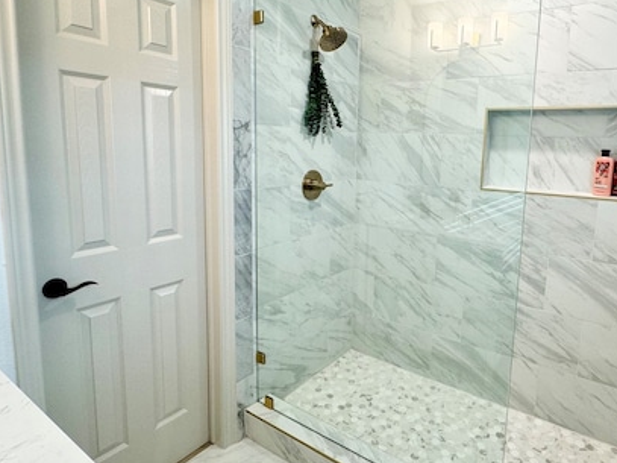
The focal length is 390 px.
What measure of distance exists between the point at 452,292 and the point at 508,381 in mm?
473

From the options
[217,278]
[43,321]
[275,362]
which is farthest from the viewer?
[275,362]

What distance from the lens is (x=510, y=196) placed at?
1.68m

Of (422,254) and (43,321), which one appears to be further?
(422,254)

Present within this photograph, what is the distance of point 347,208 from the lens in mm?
2227

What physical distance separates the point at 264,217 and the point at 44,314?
32.6 inches

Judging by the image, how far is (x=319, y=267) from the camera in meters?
2.19

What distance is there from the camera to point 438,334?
6.63 feet

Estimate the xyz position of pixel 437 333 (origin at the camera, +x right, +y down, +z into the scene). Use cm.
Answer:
(70, 53, 203)

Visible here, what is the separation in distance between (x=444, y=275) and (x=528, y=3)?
4.36 feet

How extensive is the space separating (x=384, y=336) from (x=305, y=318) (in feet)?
1.59

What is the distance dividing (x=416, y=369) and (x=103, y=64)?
198cm

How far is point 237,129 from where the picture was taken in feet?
5.34

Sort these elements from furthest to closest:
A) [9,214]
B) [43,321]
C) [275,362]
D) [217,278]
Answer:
[275,362], [217,278], [43,321], [9,214]

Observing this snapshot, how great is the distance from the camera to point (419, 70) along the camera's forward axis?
1.85 m

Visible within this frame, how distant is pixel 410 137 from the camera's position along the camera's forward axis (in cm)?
196

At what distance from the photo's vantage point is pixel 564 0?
1426mm

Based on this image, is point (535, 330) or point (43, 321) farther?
point (535, 330)

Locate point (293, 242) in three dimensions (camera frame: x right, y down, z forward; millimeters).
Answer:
(-52, 44, 2020)

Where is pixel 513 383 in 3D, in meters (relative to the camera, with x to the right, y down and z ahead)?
(1.03, 0.75, 1.85)

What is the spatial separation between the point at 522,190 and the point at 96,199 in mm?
1704

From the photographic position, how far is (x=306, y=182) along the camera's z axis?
78.8 inches

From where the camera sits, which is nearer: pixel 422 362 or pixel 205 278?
pixel 205 278
